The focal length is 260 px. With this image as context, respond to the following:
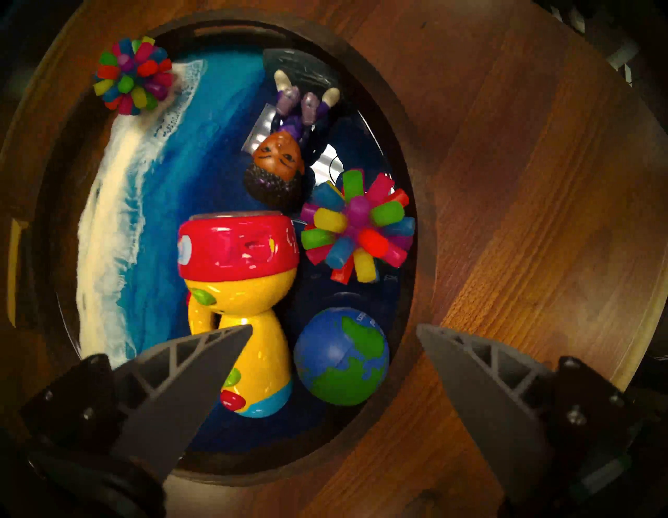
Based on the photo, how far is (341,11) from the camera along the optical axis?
8.07 inches

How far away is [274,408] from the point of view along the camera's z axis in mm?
165

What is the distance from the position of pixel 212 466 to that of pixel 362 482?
14.7 cm

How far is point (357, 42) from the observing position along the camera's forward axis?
20.5 cm

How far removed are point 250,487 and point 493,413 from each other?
304 millimetres

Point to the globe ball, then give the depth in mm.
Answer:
[341,356], 143 mm

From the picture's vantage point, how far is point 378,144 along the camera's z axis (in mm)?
195

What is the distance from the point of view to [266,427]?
0.709 feet

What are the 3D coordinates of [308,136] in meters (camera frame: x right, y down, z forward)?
(-0.018, -0.090, 0.180)

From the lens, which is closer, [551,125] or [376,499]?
[551,125]

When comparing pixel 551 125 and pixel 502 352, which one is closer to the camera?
pixel 502 352

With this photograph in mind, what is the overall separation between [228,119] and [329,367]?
21.6 cm

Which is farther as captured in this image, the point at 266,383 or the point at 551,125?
the point at 551,125

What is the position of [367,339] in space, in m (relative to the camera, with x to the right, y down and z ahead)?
(0.021, 0.048, 0.151)

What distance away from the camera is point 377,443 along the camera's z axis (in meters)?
0.22

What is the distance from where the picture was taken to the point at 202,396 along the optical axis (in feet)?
0.26

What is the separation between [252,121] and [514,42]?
0.27 metres

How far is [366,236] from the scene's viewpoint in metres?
0.14
